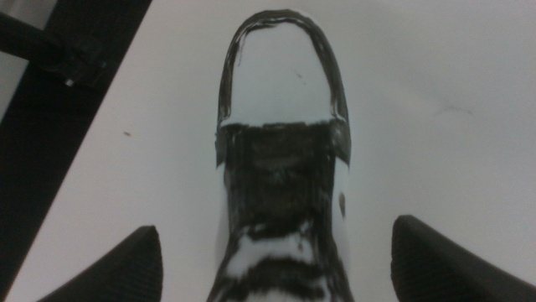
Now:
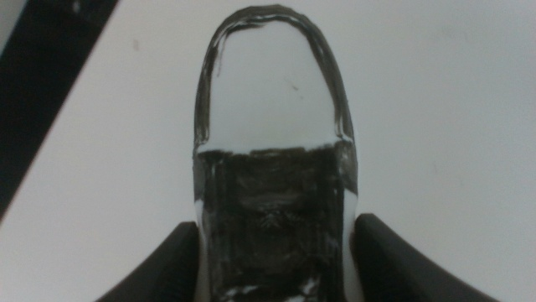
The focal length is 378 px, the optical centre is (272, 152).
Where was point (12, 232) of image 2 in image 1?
out of view
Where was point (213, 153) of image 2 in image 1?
moved
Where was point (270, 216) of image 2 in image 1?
moved
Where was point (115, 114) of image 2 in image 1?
[112, 207]
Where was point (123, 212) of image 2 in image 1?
out of view
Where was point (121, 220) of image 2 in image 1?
out of view
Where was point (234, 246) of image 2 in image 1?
moved
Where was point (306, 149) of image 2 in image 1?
moved
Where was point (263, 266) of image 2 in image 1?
moved
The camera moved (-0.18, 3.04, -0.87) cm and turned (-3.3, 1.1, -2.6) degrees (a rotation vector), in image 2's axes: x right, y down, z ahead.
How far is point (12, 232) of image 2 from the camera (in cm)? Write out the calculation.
Same point in image 1: out of view, so can't triangulate
Depth ≈ 19.1 cm
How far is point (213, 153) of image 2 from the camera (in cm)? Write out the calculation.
Same point in image 1: it moved, so can't triangulate
Depth ≈ 9.5 cm
